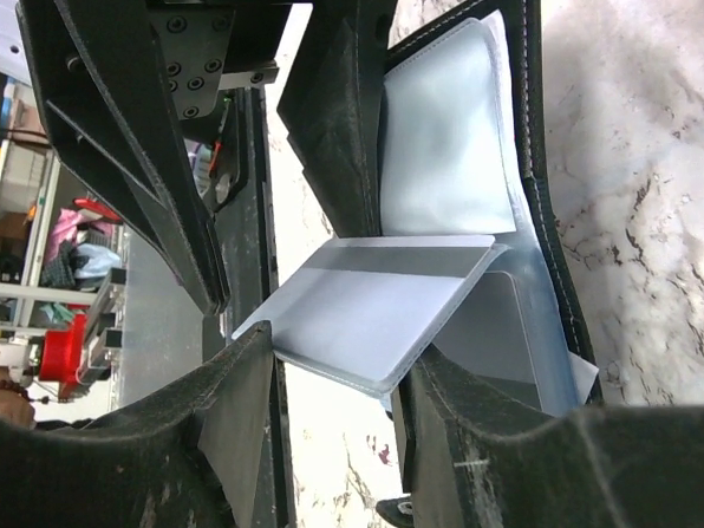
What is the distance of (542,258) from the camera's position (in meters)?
0.131

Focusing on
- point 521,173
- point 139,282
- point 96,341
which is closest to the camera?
point 521,173

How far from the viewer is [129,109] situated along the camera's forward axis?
115mm

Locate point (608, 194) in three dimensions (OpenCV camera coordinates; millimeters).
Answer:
(89, -24, 158)

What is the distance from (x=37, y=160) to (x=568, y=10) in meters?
2.471

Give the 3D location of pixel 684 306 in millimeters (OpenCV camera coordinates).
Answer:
(98, 13, 135)

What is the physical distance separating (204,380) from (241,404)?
0.035ft

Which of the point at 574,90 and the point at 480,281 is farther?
the point at 574,90

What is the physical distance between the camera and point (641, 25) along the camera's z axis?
0.158 metres

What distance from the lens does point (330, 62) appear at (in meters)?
0.159

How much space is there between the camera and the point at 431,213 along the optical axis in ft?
0.506

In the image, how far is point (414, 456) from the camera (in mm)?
110

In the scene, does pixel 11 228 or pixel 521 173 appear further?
pixel 11 228

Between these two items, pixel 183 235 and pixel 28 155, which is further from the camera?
pixel 28 155

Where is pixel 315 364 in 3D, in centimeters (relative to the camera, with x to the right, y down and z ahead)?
(-1.0, 2.7, 12.5)

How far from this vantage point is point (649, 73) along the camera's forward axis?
153mm

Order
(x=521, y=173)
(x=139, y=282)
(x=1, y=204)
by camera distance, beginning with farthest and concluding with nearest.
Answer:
1. (x=1, y=204)
2. (x=139, y=282)
3. (x=521, y=173)

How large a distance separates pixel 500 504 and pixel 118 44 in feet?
0.397

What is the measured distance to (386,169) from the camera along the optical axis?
16.7cm

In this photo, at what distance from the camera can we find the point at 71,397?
1.045 m

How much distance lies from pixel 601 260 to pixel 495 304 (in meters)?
0.047

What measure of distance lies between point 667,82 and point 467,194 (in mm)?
77
